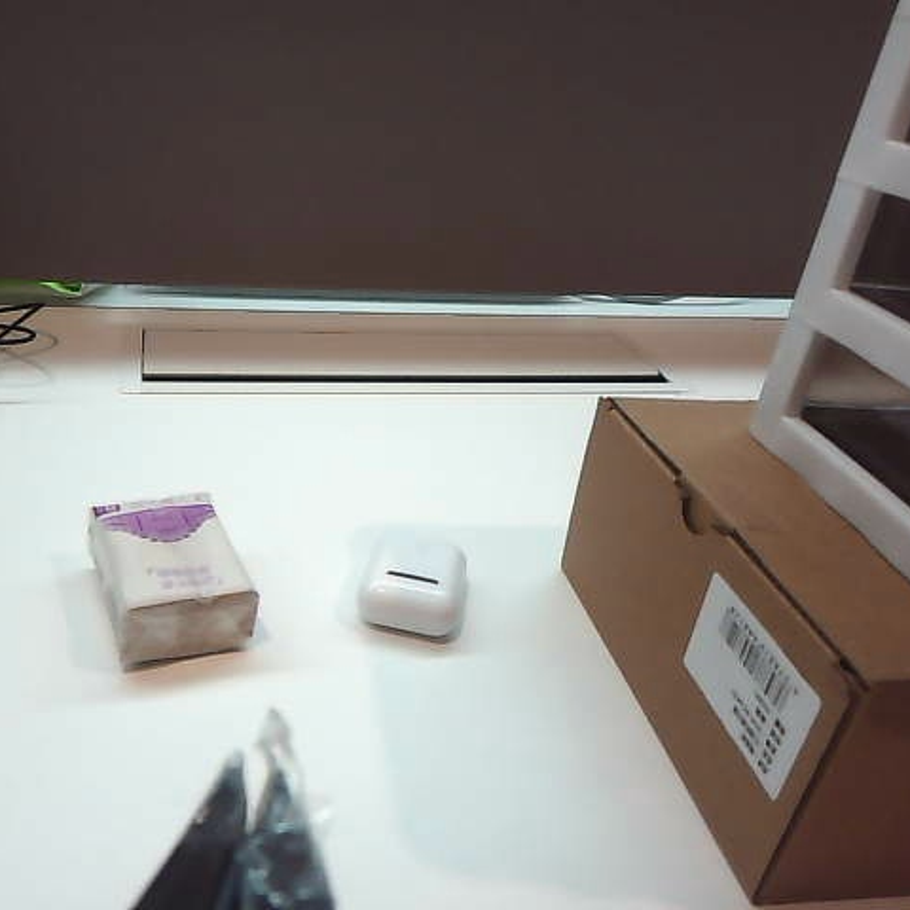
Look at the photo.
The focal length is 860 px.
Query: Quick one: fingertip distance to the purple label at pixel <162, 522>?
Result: 10.7 inches
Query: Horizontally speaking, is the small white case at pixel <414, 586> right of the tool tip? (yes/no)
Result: Yes
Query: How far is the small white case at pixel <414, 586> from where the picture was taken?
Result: 13.6 inches
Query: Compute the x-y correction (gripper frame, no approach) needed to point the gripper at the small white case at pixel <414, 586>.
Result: 1.5 inches to the right and 5.3 inches down
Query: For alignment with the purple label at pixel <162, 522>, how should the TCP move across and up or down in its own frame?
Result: 2.7 inches to the left and 4.7 inches down
